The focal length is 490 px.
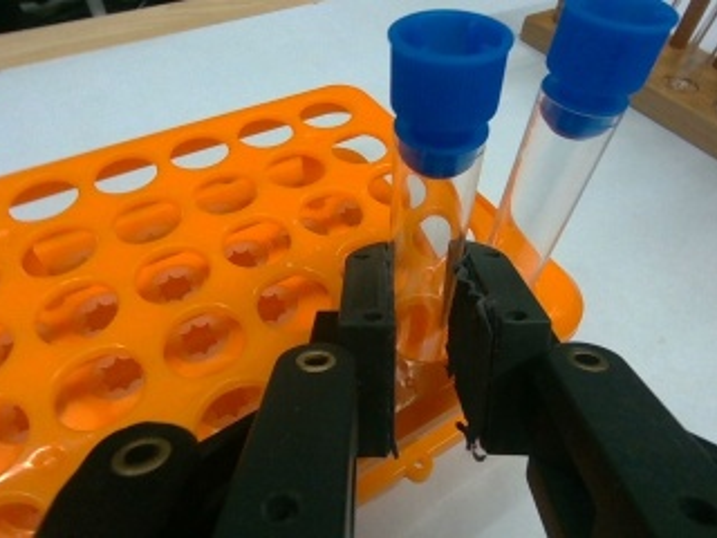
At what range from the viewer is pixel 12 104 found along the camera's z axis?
257 mm

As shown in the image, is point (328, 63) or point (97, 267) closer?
point (97, 267)

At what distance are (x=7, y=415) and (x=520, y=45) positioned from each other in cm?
32.7

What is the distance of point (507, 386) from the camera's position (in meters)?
0.073

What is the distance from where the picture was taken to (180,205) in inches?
5.48

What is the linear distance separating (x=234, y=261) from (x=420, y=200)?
7.6 cm

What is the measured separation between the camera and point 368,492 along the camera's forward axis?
105mm

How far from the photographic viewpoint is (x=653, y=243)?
0.200 m

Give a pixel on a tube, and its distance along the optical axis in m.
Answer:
[435,214], 0.068 m

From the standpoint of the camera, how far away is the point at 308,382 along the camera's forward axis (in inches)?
2.61

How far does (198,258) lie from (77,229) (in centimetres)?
3.5

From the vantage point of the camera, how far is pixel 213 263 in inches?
4.94

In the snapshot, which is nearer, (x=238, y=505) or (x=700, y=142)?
(x=238, y=505)

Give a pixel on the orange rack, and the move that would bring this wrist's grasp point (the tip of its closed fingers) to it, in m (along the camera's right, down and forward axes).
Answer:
(128, 294), offset (-0.069, -0.002, 0.006)

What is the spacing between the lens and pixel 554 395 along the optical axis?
2.54 inches

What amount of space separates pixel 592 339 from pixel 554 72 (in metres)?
0.120

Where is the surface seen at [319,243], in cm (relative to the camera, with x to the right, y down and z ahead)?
(-1.0, -0.7, 13.1)

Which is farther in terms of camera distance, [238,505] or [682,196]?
[682,196]

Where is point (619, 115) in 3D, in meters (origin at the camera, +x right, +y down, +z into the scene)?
(0.043, -0.025, 0.077)
